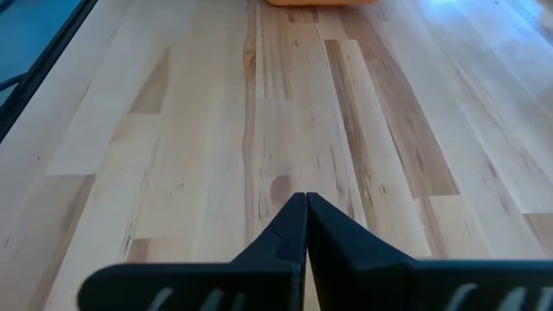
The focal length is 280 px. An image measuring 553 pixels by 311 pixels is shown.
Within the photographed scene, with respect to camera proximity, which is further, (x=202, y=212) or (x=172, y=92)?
(x=172, y=92)

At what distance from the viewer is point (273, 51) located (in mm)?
344

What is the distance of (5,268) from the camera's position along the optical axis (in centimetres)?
18.9

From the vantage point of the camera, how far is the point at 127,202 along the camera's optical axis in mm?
221

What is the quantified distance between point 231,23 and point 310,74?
5.63 inches

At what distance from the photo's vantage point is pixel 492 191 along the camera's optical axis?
241mm

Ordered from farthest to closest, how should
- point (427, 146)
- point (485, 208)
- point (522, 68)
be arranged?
1. point (522, 68)
2. point (427, 146)
3. point (485, 208)

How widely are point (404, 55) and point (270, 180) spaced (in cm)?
24.8

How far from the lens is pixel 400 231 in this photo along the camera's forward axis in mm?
217

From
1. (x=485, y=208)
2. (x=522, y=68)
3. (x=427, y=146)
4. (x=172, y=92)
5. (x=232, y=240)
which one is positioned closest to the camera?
(x=232, y=240)

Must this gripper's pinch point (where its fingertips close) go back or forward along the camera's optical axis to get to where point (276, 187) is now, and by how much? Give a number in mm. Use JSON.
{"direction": "forward", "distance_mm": 125}

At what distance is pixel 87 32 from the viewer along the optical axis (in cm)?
35.1

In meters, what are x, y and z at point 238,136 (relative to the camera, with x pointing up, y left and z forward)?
(0.018, 0.040, 0.265)

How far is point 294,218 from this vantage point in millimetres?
81

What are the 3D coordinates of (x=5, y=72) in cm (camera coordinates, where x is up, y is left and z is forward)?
(8.9, 29.4, 29.7)

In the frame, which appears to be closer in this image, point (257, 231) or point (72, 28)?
point (257, 231)

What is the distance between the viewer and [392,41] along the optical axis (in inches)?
14.53

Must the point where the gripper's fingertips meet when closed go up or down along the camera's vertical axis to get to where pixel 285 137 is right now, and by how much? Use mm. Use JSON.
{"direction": "up", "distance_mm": 35}

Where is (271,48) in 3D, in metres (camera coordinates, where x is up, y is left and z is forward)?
(0.133, 0.012, 0.348)

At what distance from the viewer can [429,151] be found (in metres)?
0.264

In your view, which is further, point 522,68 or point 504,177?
point 522,68

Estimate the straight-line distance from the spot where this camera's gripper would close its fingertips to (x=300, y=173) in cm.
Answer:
13.5

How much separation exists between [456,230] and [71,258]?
0.942 feet

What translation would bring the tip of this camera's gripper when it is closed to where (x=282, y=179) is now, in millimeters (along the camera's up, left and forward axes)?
(-2, 9, 130)

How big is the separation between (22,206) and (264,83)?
23.8 cm

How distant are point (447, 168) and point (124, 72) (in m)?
0.347

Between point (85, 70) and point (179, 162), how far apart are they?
176 mm
